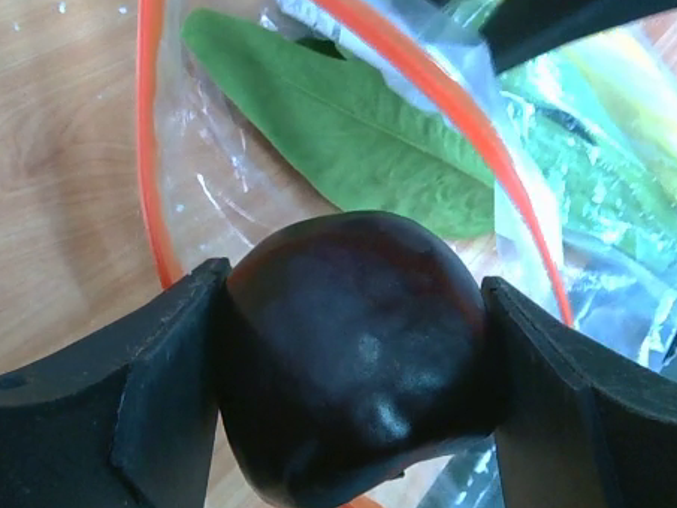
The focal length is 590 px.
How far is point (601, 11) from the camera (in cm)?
15.7
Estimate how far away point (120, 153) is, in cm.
17.8
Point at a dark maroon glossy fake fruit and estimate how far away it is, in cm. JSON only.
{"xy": [353, 362], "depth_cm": 10.3}
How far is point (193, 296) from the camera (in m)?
0.12
